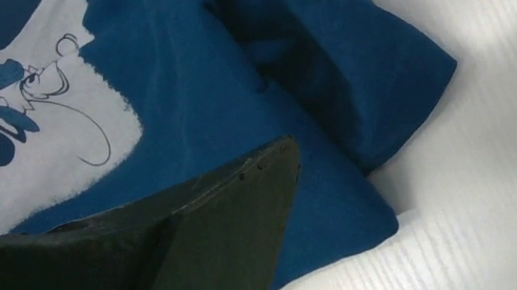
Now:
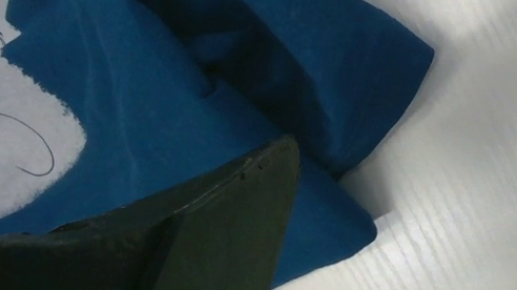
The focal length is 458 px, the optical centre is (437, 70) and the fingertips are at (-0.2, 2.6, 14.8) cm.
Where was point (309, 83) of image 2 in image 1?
[346, 85]
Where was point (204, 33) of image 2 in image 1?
[258, 39]
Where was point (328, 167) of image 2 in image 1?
[358, 163]
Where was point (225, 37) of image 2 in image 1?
[276, 43]
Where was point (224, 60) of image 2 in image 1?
[274, 62]
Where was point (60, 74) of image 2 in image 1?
[127, 72]
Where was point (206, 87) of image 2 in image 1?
[260, 85]
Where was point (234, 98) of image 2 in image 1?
[283, 95]
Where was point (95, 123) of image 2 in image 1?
[152, 117]
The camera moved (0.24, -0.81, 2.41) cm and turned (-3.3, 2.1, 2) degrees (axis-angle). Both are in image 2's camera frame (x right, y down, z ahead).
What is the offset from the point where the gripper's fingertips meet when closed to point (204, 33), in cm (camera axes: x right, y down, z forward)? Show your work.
Same point in image 1: (258, 39)
Lens distortion: small
Without the rotation = (258, 39) rotated by (3.3, -2.1, -2) degrees = (236, 18)
Disparity in x = 236 - 204 = 32 px
Pixels from centre = 236 - 437 = -201 px
Depth = (focal length * move right - pixels from centre * move ahead) / disparity = (458 * 0.24 - (-201) * 2.41) / 32 = (109.92 - (-484.41)) / 32 = 594.33 / 32 = 18.6 cm
Right of the camera = (x - centre x) * depth / focal length = (204 - 437) * 18.6 / 458 = -9.5 cm
Down from the camera = (y - centre y) * depth / focal length = (33 - 70) * 18.6 / 458 = -1.5 cm
From the fingertips = (right, down, depth) - fingertips = (-9.5, -1.5, 18.6) - (-0.2, 2.6, 14.8) = (-9.3, -4.1, 3.8) cm
Is that point where the fingertips would close? no
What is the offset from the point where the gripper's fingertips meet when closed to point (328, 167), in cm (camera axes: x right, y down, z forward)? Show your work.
Same point in image 1: (358, 163)
Lens distortion: small
Without the rotation = (358, 163) rotated by (3.3, -2.1, -2) degrees = (344, 139)
Disparity in y = 139 - 167 = -28 px
Pixels from centre = 139 - 70 = 69 px
Depth = (focal length * move down - pixels from centre * move ahead) / disparity = (458 * (-0.81) - 69 * 2.41) / (-28) = (-370.98 - 166.29) / (-28) = -537.27 / (-28) = 19.2 cm
Right of the camera = (x - centre x) * depth / focal length = (328 - 437) * 19.2 / 458 = -4.6 cm
Down from the camera = (y - centre y) * depth / focal length = (167 - 70) * 19.2 / 458 = 4.1 cm
From the fingertips = (right, down, depth) - fingertips = (-4.6, 4.1, 19.2) - (-0.2, 2.6, 14.8) = (-4.4, 1.5, 4.4) cm
Is that point where the fingertips would close? no
